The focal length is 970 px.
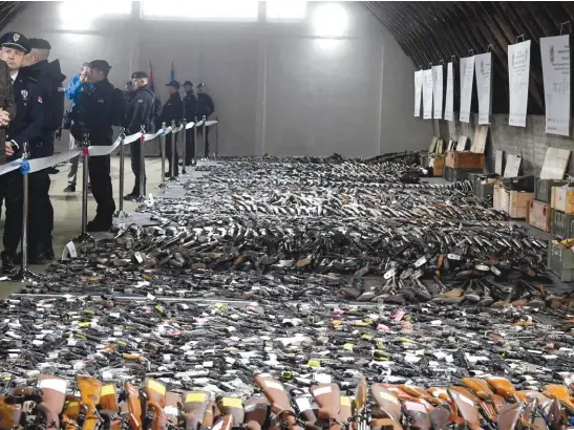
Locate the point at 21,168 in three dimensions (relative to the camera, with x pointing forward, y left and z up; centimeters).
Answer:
(681, 186, 33)

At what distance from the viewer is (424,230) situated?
32.4 feet

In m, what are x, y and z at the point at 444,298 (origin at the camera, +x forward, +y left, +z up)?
(6.55, -1.06, -0.56)

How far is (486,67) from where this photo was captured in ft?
49.8

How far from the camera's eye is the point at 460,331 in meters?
5.61

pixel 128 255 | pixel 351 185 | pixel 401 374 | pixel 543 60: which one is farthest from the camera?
pixel 351 185

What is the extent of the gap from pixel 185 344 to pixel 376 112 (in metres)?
19.6

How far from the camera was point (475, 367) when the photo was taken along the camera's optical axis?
15.7 ft

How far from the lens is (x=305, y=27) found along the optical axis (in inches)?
933

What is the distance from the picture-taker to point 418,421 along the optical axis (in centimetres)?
356

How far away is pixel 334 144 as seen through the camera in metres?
24.3

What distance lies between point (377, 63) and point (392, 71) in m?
0.45

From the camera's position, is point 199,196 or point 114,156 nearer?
point 199,196

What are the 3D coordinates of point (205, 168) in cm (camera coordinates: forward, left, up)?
(1905, 160, 92)

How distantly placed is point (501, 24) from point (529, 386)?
9942mm

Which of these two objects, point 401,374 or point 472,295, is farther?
point 472,295

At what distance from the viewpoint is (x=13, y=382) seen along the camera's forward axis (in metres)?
4.28

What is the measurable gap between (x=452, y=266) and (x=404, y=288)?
0.96 m

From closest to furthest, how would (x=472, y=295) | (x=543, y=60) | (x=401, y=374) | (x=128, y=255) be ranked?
(x=401, y=374), (x=472, y=295), (x=128, y=255), (x=543, y=60)

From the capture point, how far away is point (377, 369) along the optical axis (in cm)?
469

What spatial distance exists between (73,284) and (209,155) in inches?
670

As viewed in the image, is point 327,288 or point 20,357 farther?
point 327,288

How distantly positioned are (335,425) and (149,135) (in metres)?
9.77
